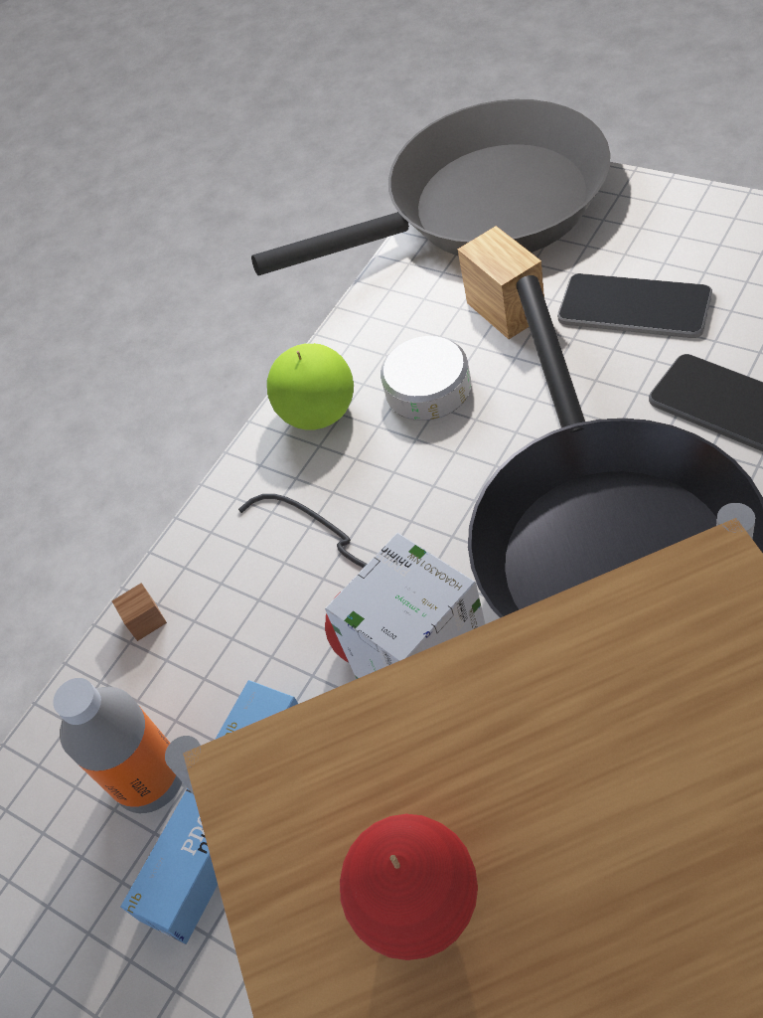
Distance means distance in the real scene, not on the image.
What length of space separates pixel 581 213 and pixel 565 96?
1645mm

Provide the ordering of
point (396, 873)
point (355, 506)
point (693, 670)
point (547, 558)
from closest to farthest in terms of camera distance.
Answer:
point (396, 873) → point (693, 670) → point (547, 558) → point (355, 506)

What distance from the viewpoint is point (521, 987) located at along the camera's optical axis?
0.47 meters

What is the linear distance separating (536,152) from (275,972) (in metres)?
0.99

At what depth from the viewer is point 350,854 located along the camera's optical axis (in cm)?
47.0

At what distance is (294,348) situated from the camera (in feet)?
3.37

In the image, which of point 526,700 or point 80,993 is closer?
point 526,700

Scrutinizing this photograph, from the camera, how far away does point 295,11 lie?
3.08 metres

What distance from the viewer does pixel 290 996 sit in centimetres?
48.4

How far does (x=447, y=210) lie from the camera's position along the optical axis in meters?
1.21

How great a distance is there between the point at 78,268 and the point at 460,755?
2.29 meters

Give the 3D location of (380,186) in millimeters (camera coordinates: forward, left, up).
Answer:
(2545, 4, 756)

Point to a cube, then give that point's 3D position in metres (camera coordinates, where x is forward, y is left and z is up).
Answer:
[139,611], at (0.937, 0.209, -0.089)

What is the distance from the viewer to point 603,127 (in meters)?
2.52

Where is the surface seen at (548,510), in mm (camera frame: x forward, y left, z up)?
(950, -146, -1)

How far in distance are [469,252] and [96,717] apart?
572 mm

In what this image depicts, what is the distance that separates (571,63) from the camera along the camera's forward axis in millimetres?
2685

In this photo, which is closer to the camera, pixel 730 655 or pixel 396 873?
pixel 396 873

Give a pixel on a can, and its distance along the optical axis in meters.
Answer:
(426, 378), 1.026 meters
